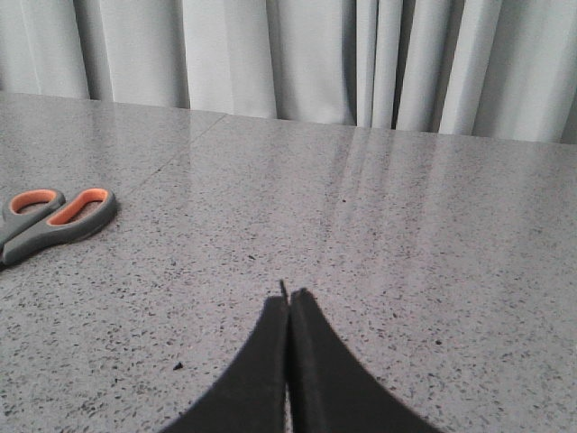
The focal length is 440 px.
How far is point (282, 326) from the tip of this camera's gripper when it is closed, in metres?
0.024

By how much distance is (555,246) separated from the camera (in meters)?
0.327

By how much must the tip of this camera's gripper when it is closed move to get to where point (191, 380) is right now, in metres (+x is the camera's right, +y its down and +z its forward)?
(-0.046, 0.046, 0.083)

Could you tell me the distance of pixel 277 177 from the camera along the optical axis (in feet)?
1.407

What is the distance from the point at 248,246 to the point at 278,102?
399mm

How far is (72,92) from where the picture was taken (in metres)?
0.674

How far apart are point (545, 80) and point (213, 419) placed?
0.629 metres

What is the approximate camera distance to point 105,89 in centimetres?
68.8

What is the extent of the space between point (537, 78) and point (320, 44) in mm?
288

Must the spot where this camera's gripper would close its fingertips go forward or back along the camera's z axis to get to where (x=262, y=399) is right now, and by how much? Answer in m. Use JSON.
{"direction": "back", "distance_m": 0.048}

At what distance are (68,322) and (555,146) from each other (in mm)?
587

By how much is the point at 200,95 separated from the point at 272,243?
410 millimetres

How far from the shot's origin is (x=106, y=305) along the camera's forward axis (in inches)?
9.58

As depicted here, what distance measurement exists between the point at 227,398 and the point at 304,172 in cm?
38.2

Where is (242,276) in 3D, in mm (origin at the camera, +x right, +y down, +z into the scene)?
(-30, 43, 273)

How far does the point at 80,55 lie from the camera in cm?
66.0

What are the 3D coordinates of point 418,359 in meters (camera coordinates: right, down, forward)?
(0.062, 0.075, 0.218)

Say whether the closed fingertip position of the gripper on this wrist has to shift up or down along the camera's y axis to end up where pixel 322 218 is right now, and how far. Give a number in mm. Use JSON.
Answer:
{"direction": "up", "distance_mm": 23}

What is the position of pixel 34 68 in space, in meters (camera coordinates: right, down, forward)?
(-0.384, -0.207, 0.665)

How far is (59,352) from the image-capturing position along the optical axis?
0.693ft

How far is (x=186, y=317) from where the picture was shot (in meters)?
0.237

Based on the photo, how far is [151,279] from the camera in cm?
26.7

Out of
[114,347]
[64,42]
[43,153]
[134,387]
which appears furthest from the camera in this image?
[64,42]

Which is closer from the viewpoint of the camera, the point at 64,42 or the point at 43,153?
the point at 43,153

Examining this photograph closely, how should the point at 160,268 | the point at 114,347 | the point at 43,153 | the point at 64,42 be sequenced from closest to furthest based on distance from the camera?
the point at 114,347 < the point at 160,268 < the point at 43,153 < the point at 64,42

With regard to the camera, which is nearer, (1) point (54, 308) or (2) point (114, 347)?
(2) point (114, 347)

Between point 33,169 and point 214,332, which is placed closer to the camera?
point 214,332
